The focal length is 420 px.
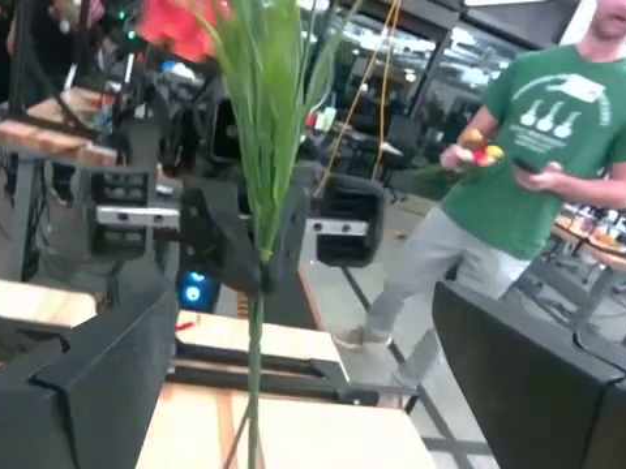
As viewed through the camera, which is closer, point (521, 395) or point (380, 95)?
point (521, 395)

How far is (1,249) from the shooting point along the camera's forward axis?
195.4 cm

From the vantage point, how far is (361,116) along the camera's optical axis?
195.68 inches

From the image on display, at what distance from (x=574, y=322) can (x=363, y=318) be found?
4.942ft

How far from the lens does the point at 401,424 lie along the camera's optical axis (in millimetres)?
506

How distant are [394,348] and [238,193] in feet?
8.306

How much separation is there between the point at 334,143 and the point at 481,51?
215.0 centimetres

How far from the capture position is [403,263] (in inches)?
76.30

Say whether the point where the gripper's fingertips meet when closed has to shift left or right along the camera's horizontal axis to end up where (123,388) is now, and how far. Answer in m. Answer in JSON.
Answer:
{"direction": "left", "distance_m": 0.035}

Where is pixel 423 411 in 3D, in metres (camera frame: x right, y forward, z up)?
(0.547, 2.174, -0.885)

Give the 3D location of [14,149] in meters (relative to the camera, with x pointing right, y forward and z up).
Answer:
(-1.001, 1.329, 0.287)

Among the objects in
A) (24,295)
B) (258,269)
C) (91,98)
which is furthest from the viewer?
(91,98)

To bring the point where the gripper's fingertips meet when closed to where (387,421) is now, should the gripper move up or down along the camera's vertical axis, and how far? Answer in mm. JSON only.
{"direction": "down", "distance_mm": 201}

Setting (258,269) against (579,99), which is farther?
(579,99)

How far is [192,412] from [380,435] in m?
0.272

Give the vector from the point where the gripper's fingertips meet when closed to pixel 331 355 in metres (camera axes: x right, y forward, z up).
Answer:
(0.033, 0.709, -0.213)

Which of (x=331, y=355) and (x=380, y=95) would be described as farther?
(x=380, y=95)

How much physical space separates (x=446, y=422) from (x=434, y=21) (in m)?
4.351

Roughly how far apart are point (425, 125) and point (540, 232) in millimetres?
4086

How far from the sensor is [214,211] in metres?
0.232

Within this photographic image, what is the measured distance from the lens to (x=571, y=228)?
3236 millimetres

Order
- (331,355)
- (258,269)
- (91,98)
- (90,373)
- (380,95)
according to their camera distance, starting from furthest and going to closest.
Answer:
(380,95), (91,98), (331,355), (258,269), (90,373)

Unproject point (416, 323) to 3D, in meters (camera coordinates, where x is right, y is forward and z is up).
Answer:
(0.710, 3.005, -0.617)

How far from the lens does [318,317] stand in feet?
8.558

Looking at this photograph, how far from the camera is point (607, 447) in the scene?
0.205 feet

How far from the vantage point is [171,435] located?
0.544 m

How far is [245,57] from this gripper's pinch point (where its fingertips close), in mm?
118
